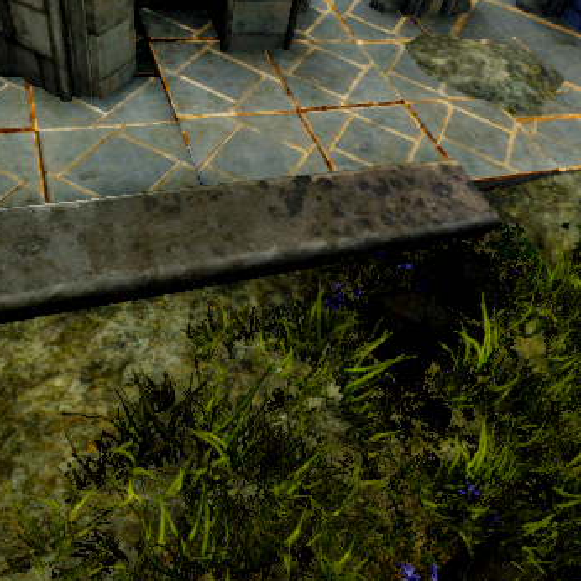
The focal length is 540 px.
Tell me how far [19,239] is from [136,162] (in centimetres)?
109

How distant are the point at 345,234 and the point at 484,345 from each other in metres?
1.18

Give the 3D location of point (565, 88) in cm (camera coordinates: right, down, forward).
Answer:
(302, -224, 583)

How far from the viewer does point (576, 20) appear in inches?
269

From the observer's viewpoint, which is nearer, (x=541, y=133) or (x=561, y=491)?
(x=561, y=491)

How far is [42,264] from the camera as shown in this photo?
3117 mm

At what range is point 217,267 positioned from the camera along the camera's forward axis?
339 centimetres

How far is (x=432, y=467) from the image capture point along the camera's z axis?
9.76 ft

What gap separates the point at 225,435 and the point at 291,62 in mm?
3640

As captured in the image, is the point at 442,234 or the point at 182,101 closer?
the point at 442,234

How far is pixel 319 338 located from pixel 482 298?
1.11 meters

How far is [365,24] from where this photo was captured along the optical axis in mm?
5820

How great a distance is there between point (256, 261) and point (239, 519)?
159 cm

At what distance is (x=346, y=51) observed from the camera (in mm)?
5370

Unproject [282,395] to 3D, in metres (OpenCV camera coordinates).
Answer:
(-0.04, 0.60, 3.13)

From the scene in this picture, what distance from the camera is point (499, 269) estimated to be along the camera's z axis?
429 cm

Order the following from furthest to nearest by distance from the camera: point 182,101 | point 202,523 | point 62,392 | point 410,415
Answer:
point 182,101 > point 410,415 > point 62,392 > point 202,523

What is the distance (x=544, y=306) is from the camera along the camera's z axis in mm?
4172

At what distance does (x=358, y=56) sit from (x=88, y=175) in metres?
3.09

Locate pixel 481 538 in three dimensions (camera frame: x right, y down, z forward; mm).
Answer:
(945, 1221, 2738)

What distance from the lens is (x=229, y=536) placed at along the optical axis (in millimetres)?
2348

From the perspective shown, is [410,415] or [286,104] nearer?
[410,415]

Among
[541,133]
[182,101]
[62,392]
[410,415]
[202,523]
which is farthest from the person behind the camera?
[541,133]
